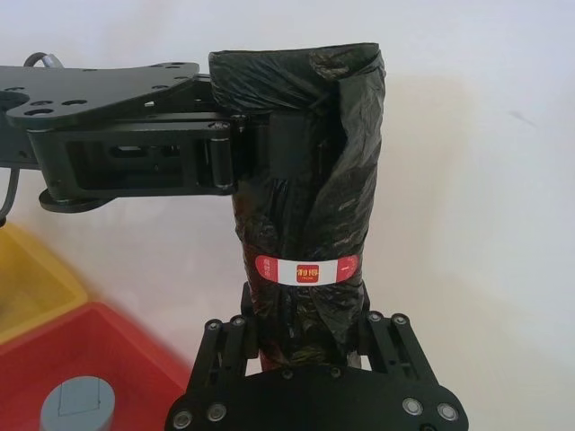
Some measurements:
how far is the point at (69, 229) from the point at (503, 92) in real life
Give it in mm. 406
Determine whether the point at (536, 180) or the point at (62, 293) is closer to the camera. point at (536, 180)
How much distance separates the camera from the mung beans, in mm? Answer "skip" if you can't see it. skip
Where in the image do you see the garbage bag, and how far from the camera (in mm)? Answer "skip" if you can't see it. (305, 180), 102 millimeters
